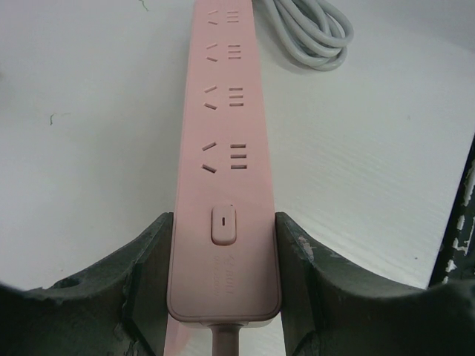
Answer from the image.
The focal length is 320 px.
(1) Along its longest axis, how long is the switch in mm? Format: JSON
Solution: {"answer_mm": 17}
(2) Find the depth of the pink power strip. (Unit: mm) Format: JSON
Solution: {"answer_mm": 121}
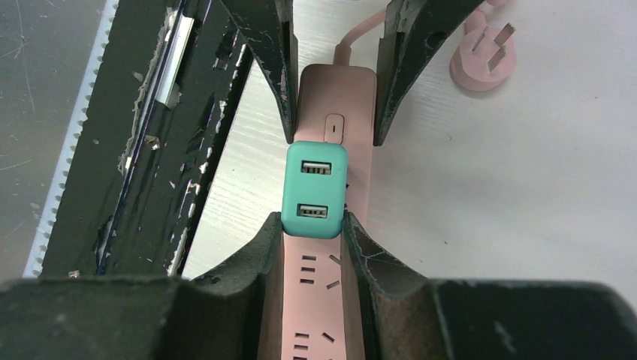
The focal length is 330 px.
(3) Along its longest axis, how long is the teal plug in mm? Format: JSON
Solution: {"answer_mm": 39}
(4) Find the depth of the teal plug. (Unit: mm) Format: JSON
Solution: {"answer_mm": 133}
